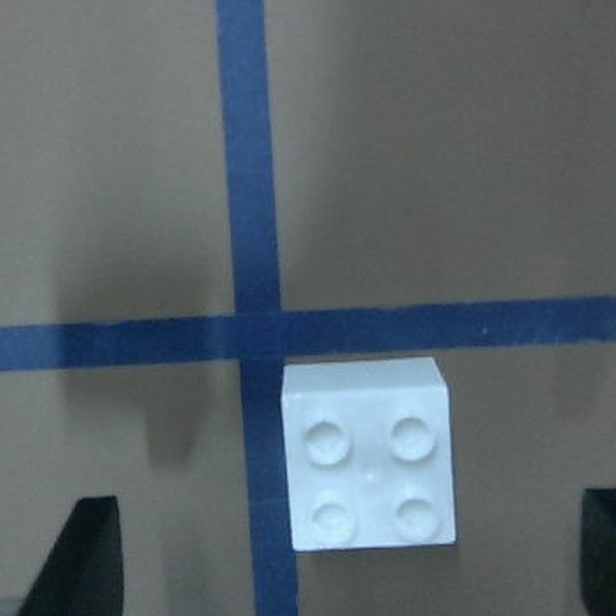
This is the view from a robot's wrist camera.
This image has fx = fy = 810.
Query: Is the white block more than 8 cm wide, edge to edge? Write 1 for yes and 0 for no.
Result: 0
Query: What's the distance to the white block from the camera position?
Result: That's 15.3 cm.
